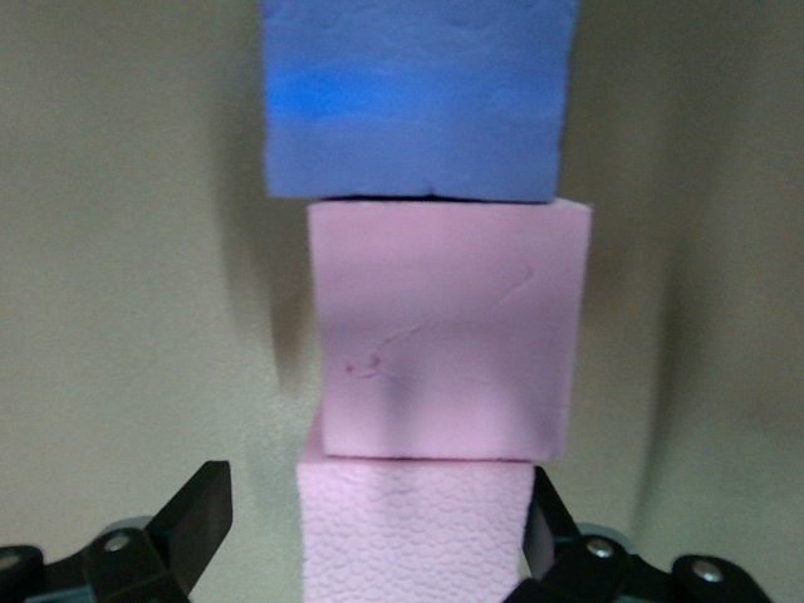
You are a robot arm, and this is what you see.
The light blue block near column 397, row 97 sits 9.6 centimetres from the camera.
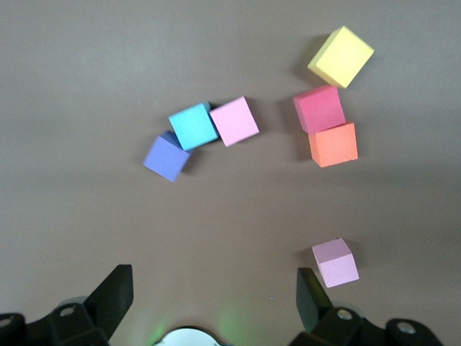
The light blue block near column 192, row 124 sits 44.9 centimetres from the camera.
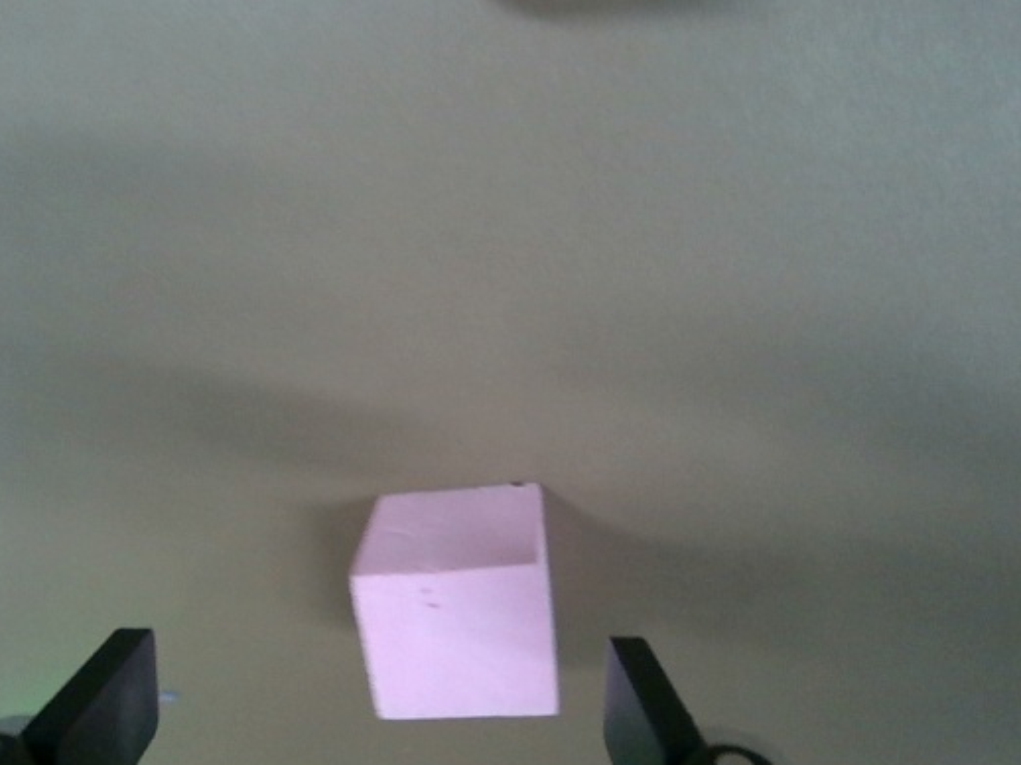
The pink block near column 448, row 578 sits 24.5 centimetres from the camera.
